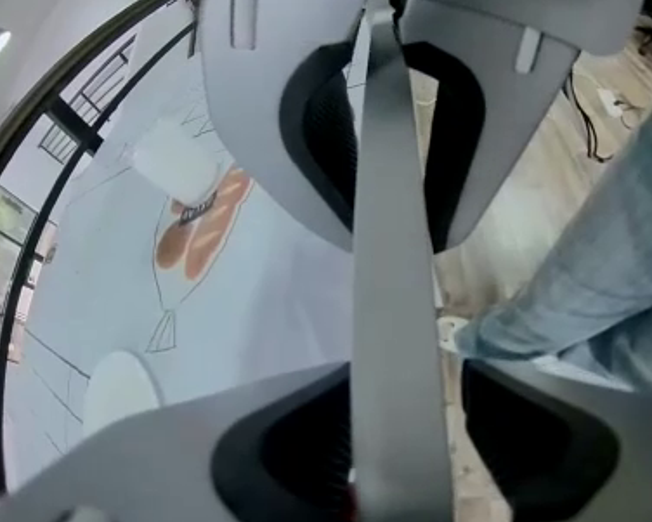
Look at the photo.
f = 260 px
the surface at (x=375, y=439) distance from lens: 1.8 inches
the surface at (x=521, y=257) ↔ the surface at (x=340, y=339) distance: 34.2 inches
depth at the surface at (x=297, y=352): 5.9 inches
